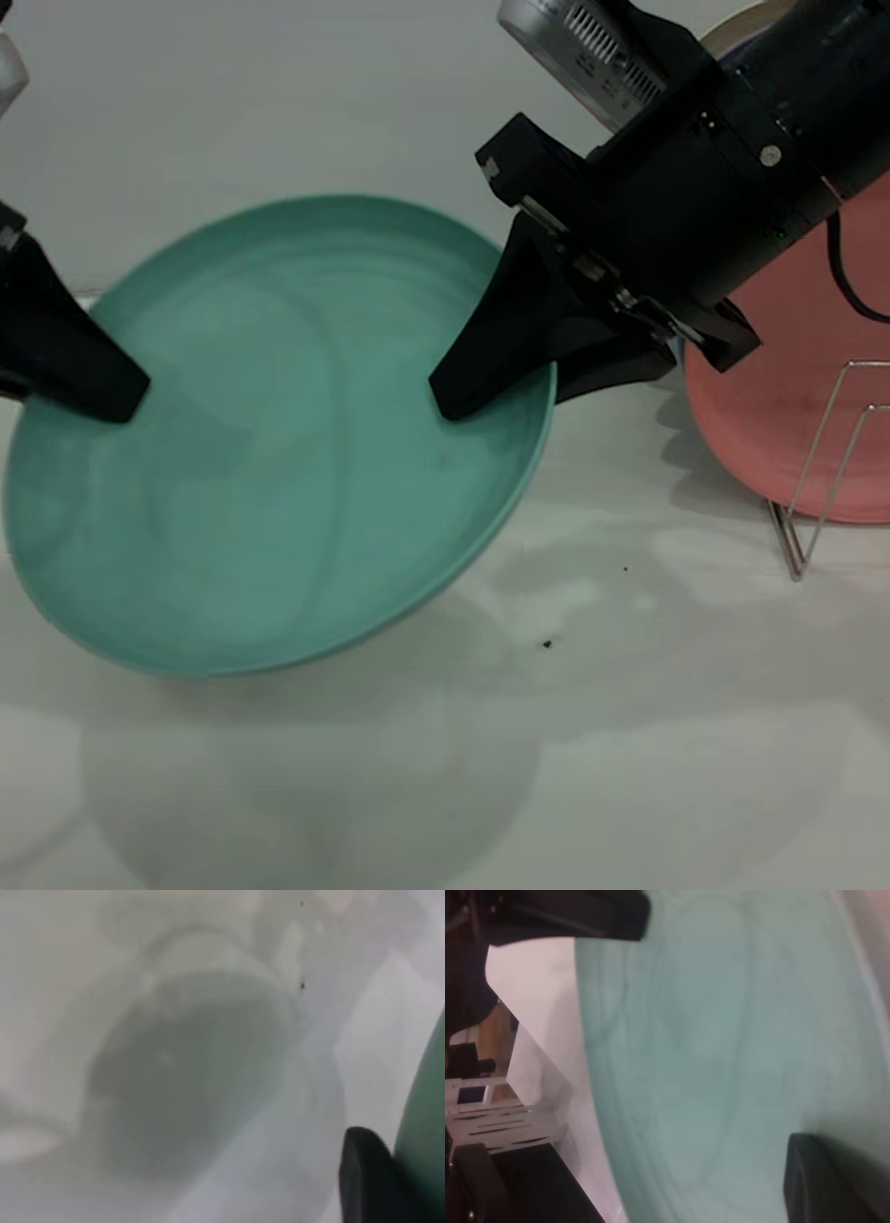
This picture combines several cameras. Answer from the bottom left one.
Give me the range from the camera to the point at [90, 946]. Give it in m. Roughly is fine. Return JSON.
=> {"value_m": 0.23}
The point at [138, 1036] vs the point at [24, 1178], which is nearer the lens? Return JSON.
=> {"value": "point at [24, 1178]"}
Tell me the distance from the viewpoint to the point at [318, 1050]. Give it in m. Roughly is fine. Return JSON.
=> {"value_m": 0.33}
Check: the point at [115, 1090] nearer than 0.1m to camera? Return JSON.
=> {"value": false}
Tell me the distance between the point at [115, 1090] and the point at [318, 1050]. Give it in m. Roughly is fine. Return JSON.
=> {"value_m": 0.17}
